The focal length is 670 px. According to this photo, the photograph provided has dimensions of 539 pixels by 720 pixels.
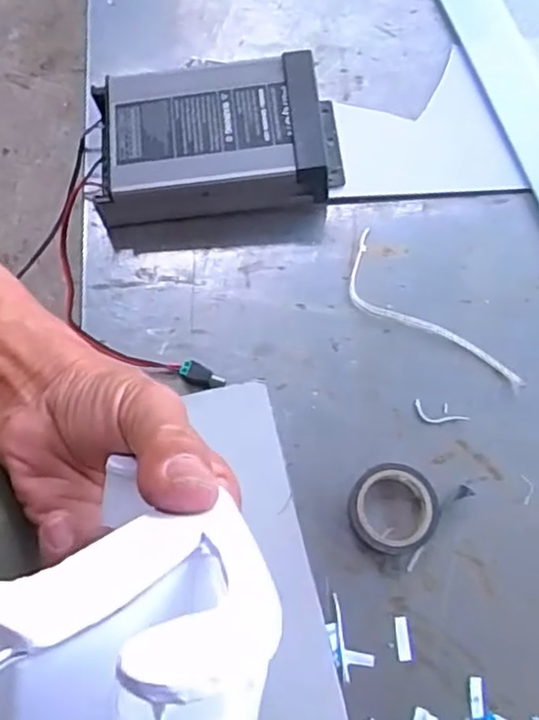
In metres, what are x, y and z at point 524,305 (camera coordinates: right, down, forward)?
(0.188, -0.041, 0.494)

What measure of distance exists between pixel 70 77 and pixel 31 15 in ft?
0.798

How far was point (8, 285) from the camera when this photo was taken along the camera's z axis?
292 mm

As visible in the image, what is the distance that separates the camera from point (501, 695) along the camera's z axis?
420mm

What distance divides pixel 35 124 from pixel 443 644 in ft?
4.774

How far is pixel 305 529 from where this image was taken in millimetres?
447

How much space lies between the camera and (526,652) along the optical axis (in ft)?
1.405

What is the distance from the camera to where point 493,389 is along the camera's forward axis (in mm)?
478

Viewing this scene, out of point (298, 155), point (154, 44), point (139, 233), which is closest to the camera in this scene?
point (298, 155)

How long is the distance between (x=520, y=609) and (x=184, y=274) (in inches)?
12.98

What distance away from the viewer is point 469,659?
42.8 cm

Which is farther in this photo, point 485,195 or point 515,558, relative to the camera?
point 485,195

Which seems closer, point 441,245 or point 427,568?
point 427,568

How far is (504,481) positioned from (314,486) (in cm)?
13.0

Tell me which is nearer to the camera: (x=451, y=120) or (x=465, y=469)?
(x=465, y=469)

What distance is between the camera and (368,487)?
44.0 centimetres

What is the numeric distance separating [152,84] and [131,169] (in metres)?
0.080

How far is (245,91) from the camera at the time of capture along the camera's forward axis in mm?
501

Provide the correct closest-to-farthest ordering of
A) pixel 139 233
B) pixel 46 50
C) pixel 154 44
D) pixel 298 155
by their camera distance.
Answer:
pixel 298 155 → pixel 139 233 → pixel 154 44 → pixel 46 50

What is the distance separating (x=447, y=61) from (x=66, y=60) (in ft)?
4.071

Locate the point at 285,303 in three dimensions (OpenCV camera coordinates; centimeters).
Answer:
(1.2, -4.3, 50.3)

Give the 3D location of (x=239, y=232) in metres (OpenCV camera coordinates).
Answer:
(-0.024, -0.101, 0.522)

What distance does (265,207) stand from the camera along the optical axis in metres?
0.524
